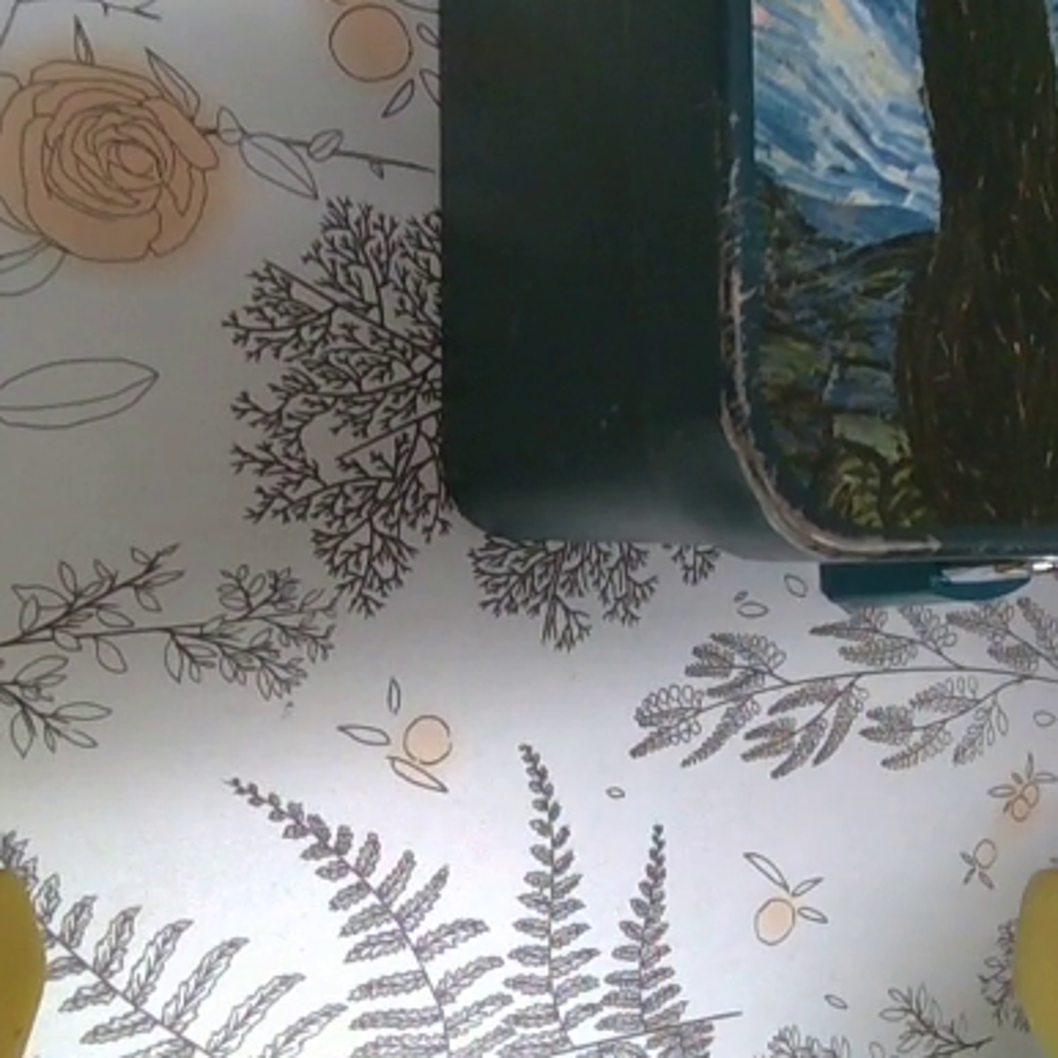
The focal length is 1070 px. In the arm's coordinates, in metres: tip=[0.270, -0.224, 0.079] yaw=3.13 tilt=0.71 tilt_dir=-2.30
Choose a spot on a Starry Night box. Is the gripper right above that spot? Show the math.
Starry Night box: at (916, 215)
Going straight down, the gripper lands at: (343, 792)
Offset right in the picture ~ 0.032 m
Offset up in the picture ~ 0.062 m
Picture right, in the arm's axes = (cos(yaw), sin(yaw)) = (cos(3.13), sin(3.13)) = (-1.000, 0.012)
Picture up, in the arm's axes = (-sin(yaw), cos(yaw)) = (-0.012, -1.000)
Move = offset right * picture right + offset up * picture up = 0.032 * (-1.000, 0.012) + 0.062 * (-0.012, -1.000) = (-0.033, -0.062) m
Target = tip + move = (0.270, -0.224) + (-0.033, -0.062) = (0.237, -0.286) m
Distance to move = sqrt((-0.033)**2 + (-0.062)**2) = 0.070 m
Lined up (within 0.02 m)? 0.070 >= 0.02, so no
